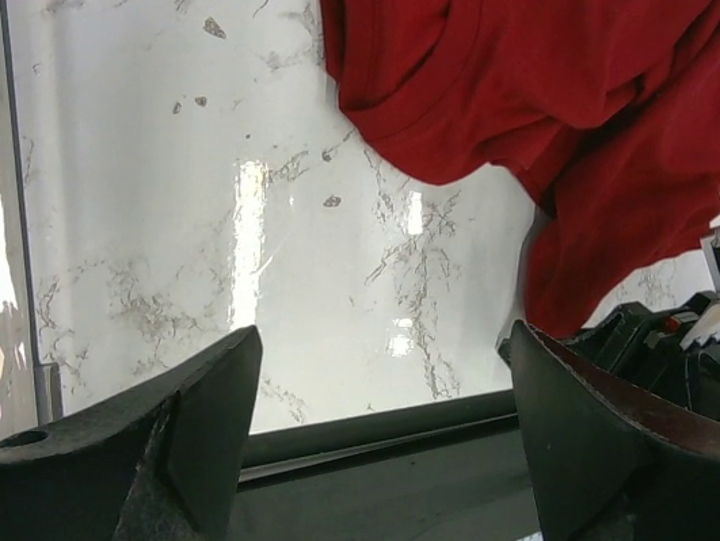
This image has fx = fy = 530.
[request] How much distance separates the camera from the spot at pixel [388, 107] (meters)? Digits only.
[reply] 0.275
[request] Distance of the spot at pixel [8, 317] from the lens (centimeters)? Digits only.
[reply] 24.1
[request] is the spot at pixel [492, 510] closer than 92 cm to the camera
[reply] Yes.
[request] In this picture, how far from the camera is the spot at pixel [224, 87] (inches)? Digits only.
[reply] 10.2
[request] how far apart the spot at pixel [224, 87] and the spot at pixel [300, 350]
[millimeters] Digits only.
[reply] 150
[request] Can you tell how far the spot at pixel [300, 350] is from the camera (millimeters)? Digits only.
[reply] 316
